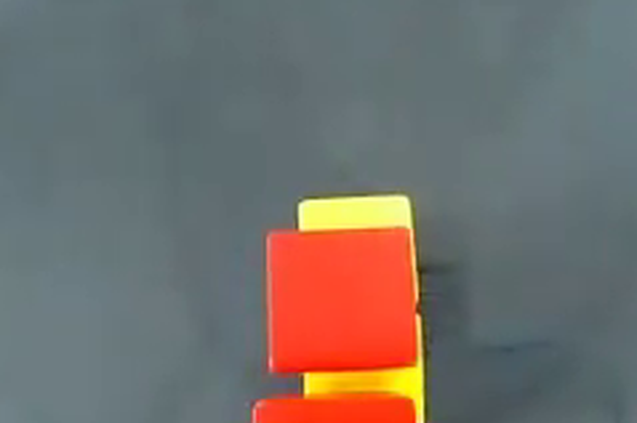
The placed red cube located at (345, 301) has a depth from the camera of 114 millimeters.
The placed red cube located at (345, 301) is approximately 30 millimeters in width.
